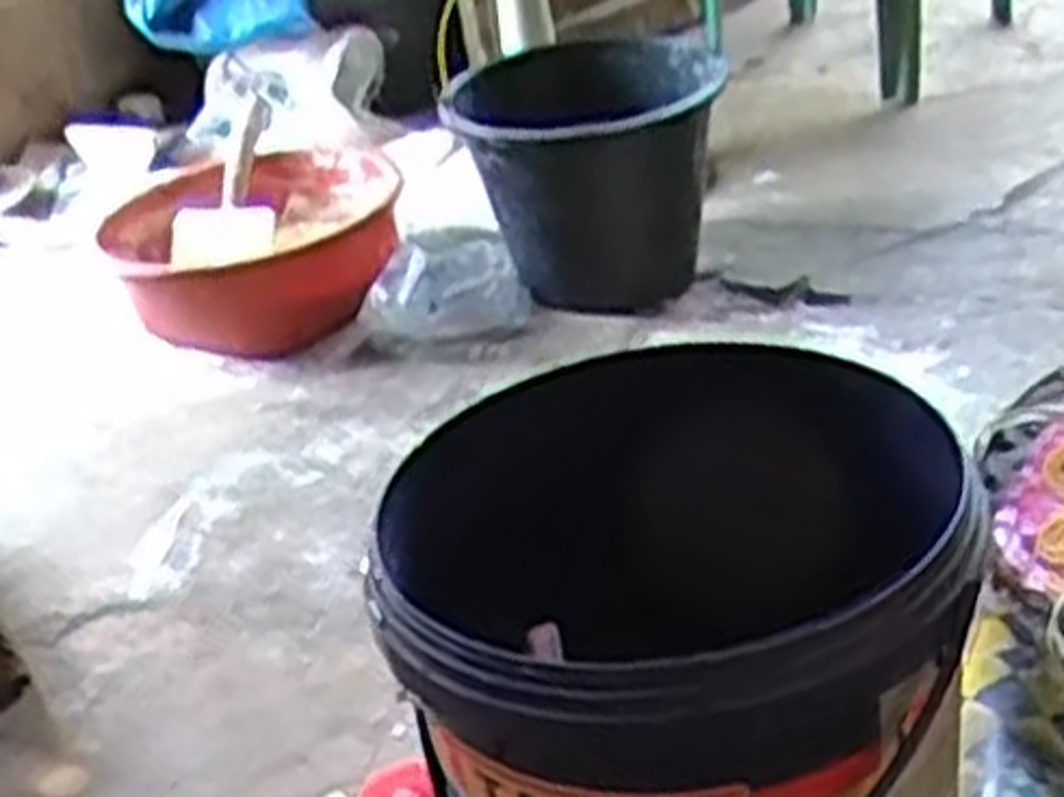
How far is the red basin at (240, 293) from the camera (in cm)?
180.6
